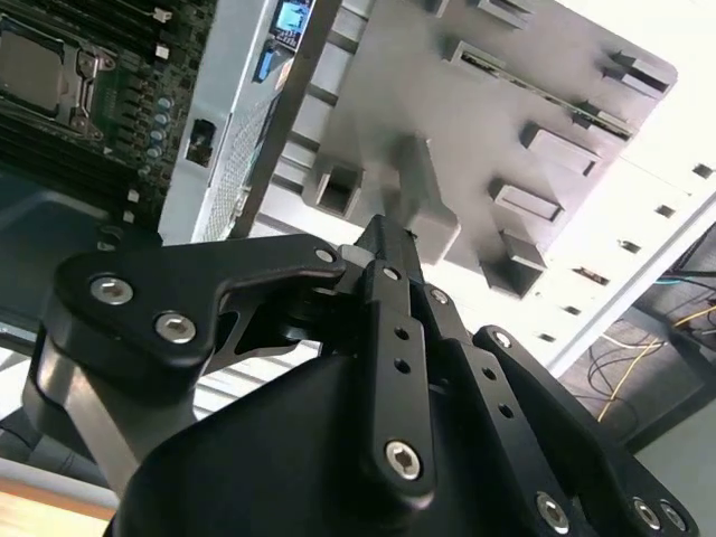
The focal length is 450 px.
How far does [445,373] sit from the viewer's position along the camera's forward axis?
0.104 metres

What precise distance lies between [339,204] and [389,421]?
0.281 metres

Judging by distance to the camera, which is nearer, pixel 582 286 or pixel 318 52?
pixel 318 52

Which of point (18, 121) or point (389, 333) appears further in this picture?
point (18, 121)

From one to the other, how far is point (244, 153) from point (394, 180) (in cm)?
13.8

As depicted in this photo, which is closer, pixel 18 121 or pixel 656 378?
pixel 18 121

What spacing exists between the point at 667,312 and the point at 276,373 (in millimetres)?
1415

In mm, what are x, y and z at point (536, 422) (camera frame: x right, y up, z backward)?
(43, -38, -106)

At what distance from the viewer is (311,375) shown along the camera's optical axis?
0.275 ft

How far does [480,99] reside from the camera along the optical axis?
0.324 m

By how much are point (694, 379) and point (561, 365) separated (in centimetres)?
151.4

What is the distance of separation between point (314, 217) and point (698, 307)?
4.947 feet

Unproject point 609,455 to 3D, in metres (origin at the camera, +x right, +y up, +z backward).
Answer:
(0.053, -0.040, -0.091)

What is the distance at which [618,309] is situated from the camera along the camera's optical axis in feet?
1.396

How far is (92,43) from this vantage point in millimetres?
300

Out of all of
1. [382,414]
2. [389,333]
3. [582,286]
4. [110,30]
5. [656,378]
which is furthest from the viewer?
[656,378]

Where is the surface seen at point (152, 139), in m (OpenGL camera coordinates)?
(-0.156, 0.096, -0.337)

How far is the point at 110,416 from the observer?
68 millimetres

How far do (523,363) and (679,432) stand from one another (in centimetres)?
198.4

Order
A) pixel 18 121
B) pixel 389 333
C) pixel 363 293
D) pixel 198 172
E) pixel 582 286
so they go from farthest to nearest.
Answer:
pixel 582 286 > pixel 18 121 > pixel 198 172 > pixel 363 293 > pixel 389 333

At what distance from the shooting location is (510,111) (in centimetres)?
32.8

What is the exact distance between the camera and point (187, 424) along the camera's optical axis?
73 millimetres

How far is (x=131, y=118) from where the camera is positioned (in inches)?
12.86
